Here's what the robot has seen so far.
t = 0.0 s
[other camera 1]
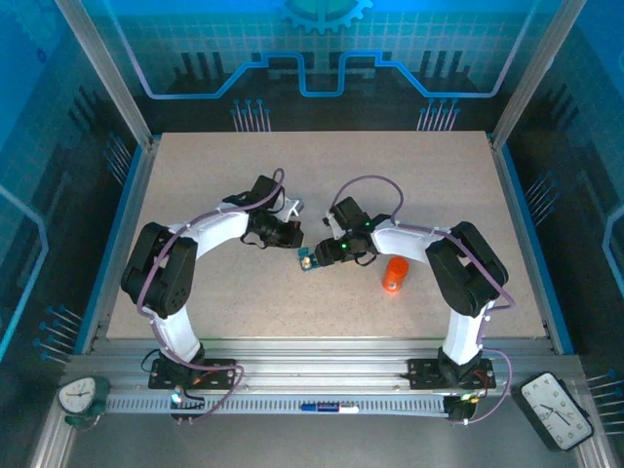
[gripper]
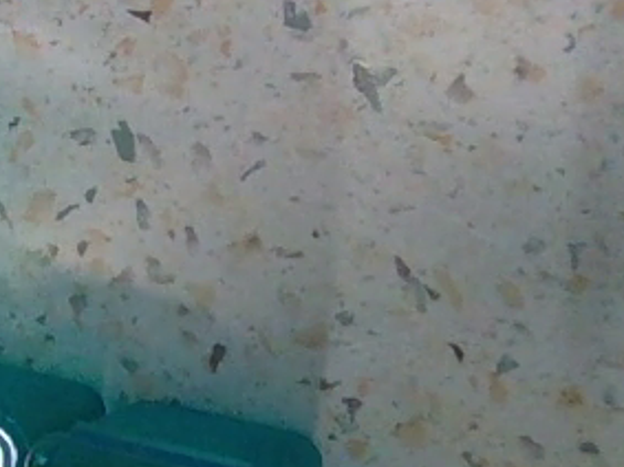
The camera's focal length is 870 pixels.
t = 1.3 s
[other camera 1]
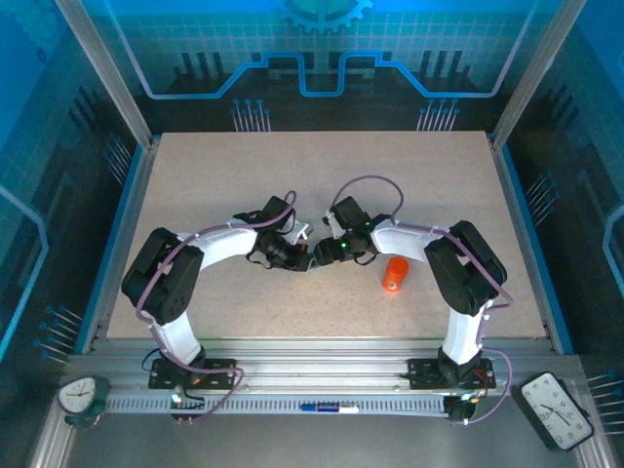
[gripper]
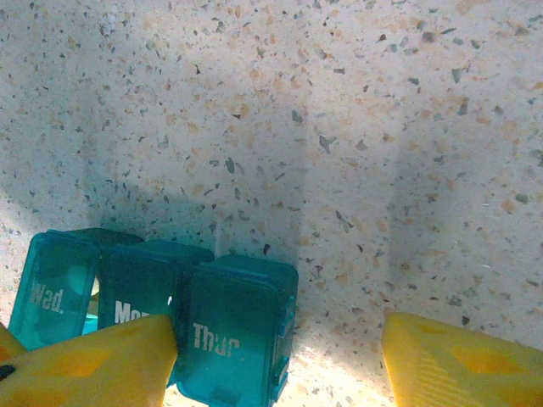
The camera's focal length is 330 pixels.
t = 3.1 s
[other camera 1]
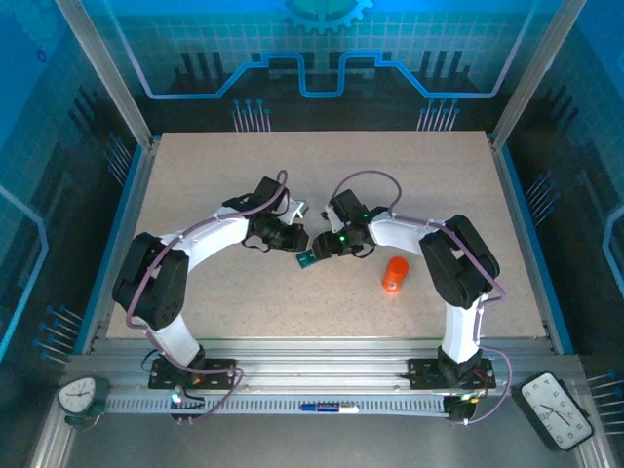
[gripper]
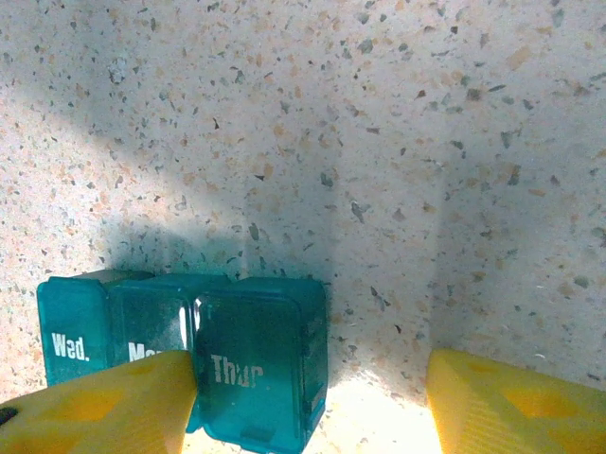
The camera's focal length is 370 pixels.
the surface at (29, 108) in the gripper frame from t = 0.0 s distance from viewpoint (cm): 11.2
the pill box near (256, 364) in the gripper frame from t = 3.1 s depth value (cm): 8.6
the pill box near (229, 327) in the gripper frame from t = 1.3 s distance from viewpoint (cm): 8.6
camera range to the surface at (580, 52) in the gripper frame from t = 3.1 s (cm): 7.8
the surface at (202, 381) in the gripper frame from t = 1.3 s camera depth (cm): 9.1
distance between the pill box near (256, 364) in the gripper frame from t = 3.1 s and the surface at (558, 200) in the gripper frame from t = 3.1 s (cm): 7.8
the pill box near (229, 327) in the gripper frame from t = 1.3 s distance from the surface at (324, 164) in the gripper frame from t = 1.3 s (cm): 5.3
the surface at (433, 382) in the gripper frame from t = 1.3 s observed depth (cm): 6.6
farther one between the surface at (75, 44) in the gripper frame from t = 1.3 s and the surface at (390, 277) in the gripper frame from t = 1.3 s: surface at (75, 44) in the gripper frame from t = 1.3 s
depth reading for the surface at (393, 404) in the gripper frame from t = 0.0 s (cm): 10.2
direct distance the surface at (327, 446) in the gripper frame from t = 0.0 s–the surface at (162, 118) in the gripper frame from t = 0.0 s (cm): 4.5
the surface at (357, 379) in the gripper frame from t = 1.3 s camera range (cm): 10.0
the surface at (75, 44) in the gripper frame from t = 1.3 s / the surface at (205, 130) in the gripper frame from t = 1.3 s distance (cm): 6.7
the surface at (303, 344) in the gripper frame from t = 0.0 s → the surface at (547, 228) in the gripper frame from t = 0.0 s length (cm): 3.1
